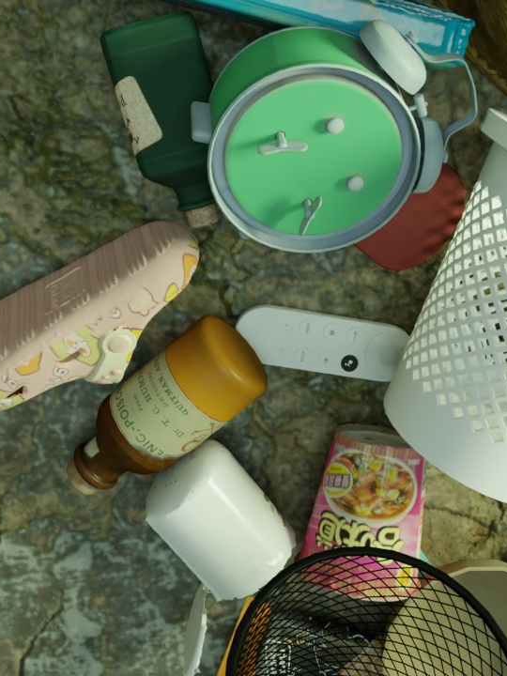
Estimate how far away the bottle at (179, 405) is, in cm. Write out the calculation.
Edge pixels: (73, 484), (248, 343)
True size ~ 15.9 cm
Size in pixels = sqrt((248 - 73)**2 + (484 - 343)**2) = 225 px
Focal length ~ 860 px
Distance from the camera = focal length * true size / size in pixels = 860 * 15.9 / 225 = 60.8 cm
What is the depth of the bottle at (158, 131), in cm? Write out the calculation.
Edge pixels: (144, 20), (204, 227)
True size ~ 14.0 cm
Size in pixels = sqrt((204 - 144)**2 + (227 - 20)**2) = 216 px
Distance from the camera = focal length * true size / size in pixels = 860 * 14.0 / 216 = 55.7 cm
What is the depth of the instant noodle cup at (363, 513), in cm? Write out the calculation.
Edge pixels: (370, 426), (370, 597)
True size ~ 12.7 cm
Size in pixels = 597 - 426 = 171 px
Distance from the camera = focal length * true size / size in pixels = 860 * 12.7 / 171 = 63.9 cm
